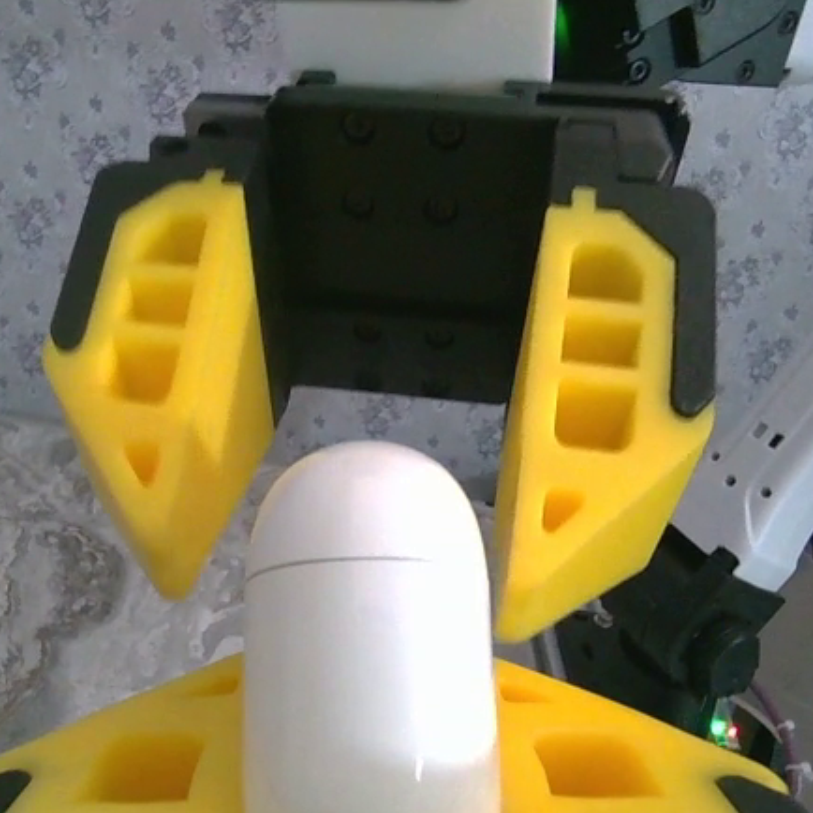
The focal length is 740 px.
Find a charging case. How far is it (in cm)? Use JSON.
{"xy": [369, 667], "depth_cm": 5.4}
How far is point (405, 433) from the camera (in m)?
0.740
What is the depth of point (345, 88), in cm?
13.8
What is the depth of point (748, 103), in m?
0.593
